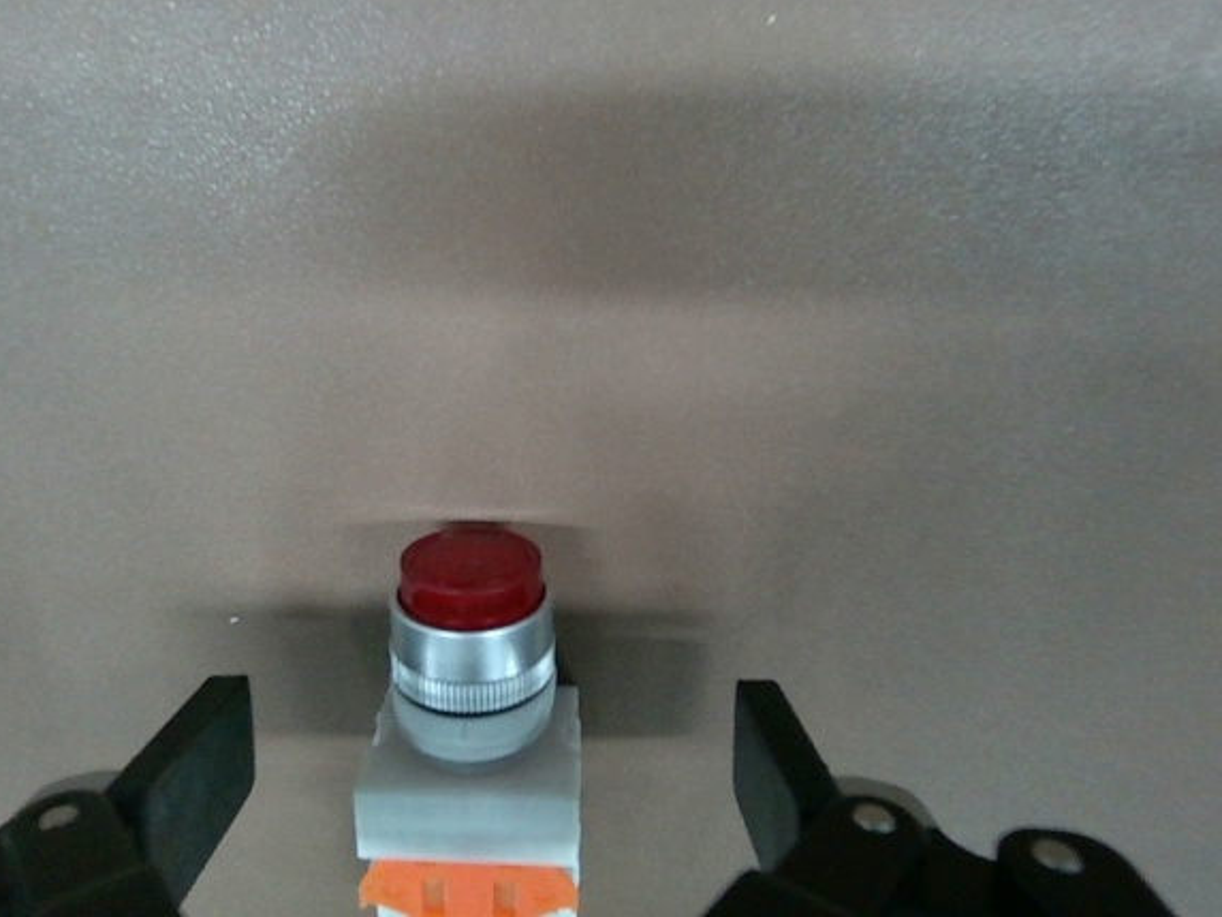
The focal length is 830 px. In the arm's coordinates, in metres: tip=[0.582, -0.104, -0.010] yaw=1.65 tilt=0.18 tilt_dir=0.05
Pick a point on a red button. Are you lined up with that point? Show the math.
Red button: pixel (471, 687)
Where the gripper would land: (493, 726)
Error right in the picture: about -0.001 m
Error up in the picture: about 0.028 m
Picture right, in the arm's axes = (cos(yaw), sin(yaw)) = (cos(1.65), sin(1.65)) = (-0.079, 0.997)
Picture up, in the arm's axes = (-sin(yaw), cos(yaw)) = (-0.997, -0.079)
Move = error right * picture right + error up * picture up = -0.001 * (-0.079, 0.997) + 0.028 * (-0.997, -0.079) = (-0.028, -0.003) m
Target = tip + move = (0.582, -0.104) + (-0.028, -0.003) = (0.554, -0.107) m
Length of the move = sqrt((-0.028)^2 + (-0.003)^2) = 0.028 m
Lined up (within 0.02 m)? 0.028 >= 0.02, so no
